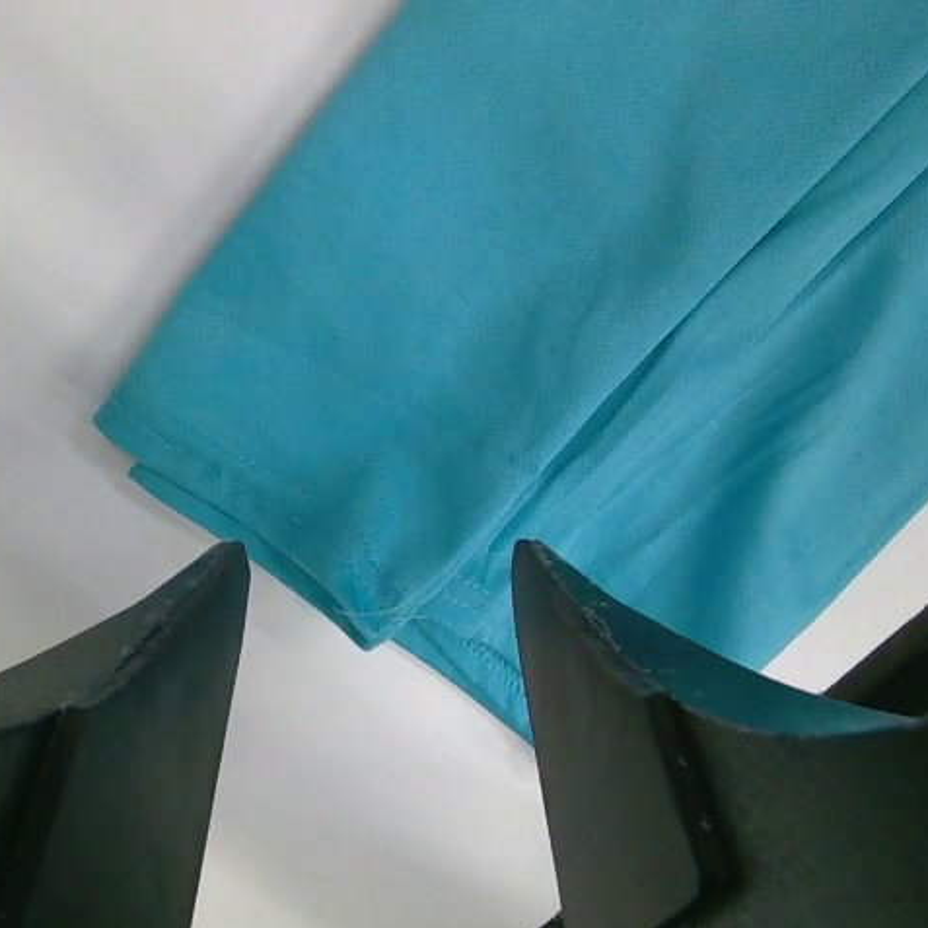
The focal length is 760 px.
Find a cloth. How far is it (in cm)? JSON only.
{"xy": [623, 283], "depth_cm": 21.7}
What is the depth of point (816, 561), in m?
0.24
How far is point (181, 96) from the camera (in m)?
0.20
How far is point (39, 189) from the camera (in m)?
0.21
